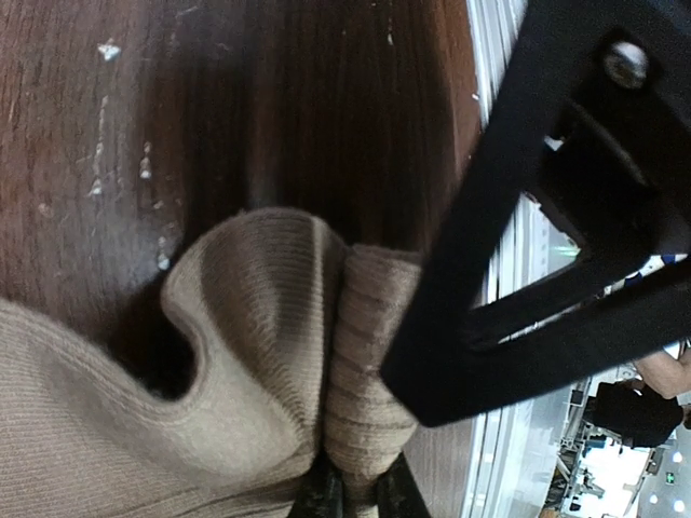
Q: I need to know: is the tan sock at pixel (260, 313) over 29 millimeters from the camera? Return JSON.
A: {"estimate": true}
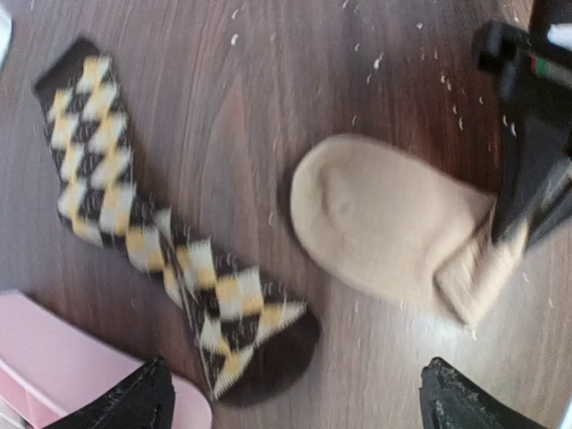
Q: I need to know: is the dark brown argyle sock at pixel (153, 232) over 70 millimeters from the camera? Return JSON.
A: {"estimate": true}
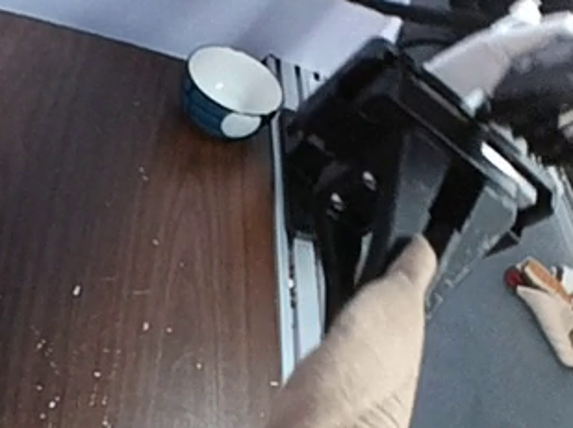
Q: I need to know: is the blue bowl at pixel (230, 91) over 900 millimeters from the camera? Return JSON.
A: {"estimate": false}
